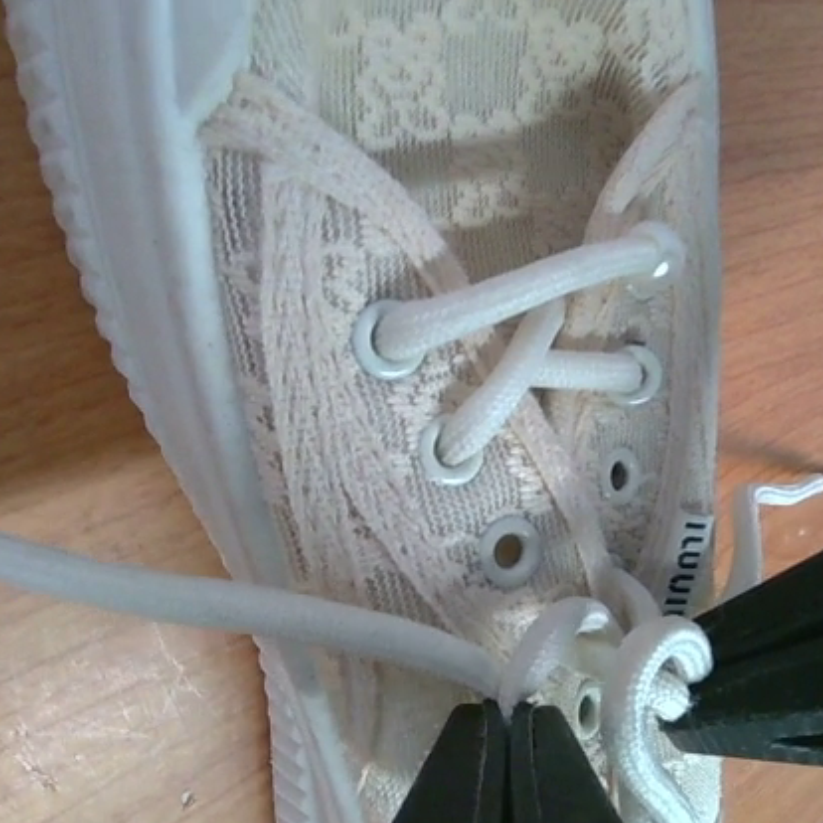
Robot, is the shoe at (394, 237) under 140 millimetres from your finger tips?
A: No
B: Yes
B: Yes
